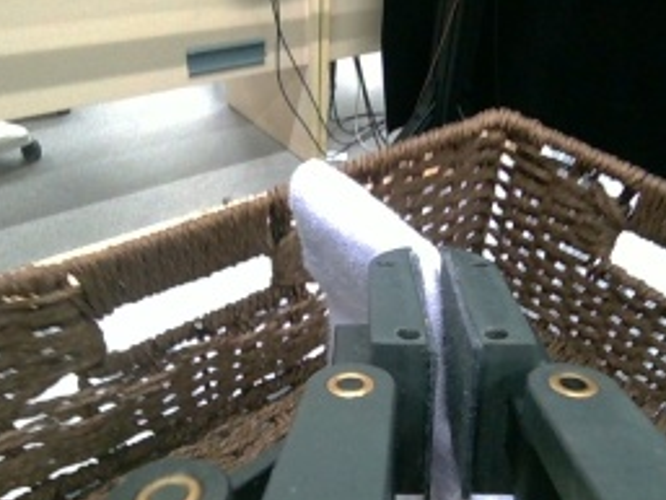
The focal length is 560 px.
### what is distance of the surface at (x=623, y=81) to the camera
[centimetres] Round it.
That's 125 cm.

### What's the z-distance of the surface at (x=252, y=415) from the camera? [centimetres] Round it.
Close to 28 cm.

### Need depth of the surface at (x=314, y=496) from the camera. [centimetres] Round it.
That's 5 cm.

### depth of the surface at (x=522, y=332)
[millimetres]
The depth is 80 mm.

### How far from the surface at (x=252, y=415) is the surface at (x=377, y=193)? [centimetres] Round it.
It's about 13 cm.

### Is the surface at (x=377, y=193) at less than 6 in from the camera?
no

